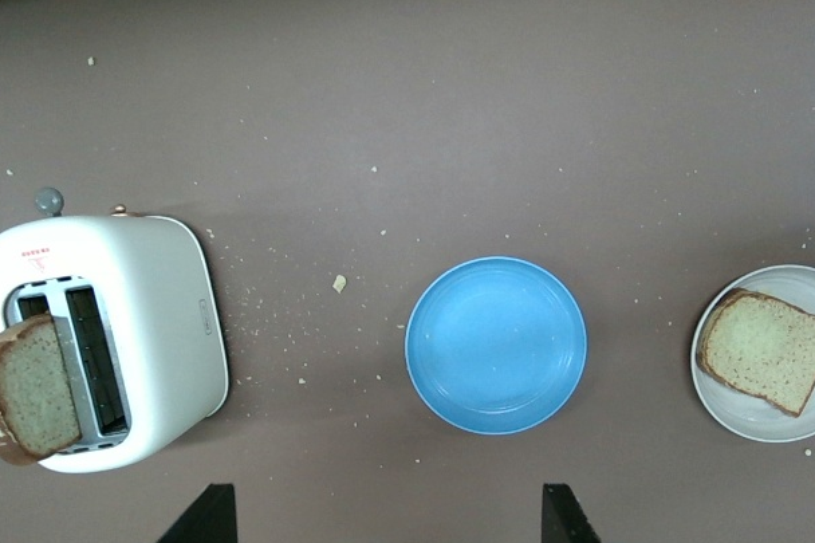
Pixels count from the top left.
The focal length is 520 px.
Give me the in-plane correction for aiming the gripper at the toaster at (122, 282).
About 24.2 centimetres to the left and 5.2 centimetres up.

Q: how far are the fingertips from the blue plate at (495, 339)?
My estimate: 43.2 centimetres.

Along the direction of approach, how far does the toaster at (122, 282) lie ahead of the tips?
27.2 centimetres from the fingertips.

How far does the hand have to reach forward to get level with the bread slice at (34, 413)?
About 23.3 centimetres along the axis.

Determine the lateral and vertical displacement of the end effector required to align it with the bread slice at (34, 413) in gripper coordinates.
To line the gripper up with the bread slice at (34, 413) in its own frame, it should move 29.4 centimetres to the left and 4.8 centimetres down.

